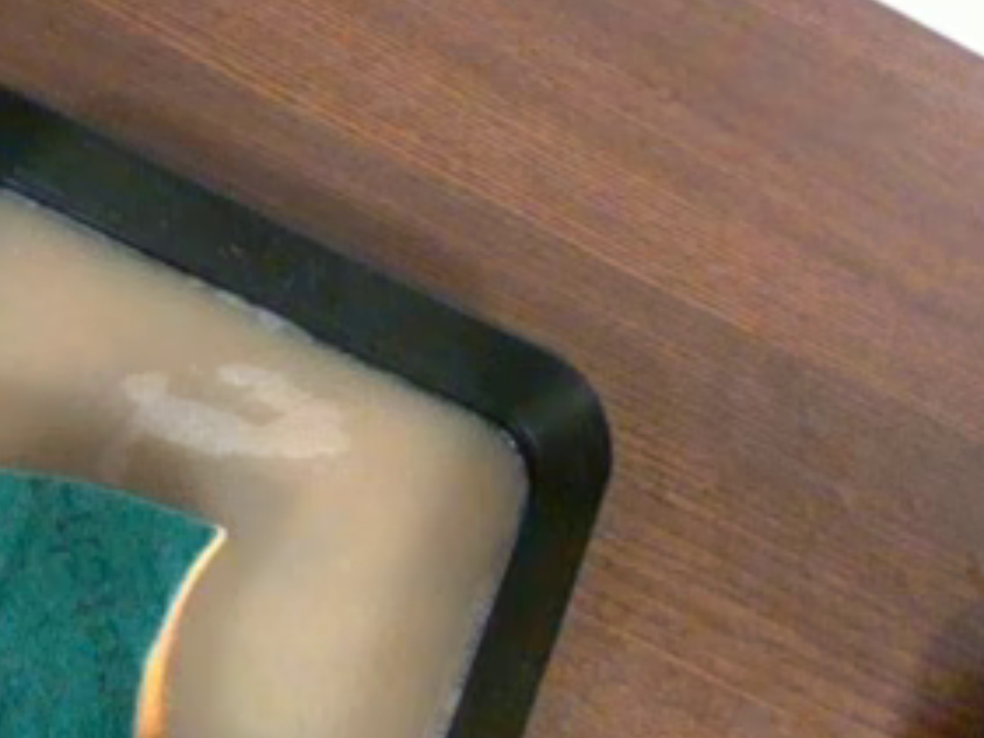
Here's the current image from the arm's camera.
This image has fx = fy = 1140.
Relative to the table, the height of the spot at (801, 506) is 0 inches.
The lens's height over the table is 11 inches.
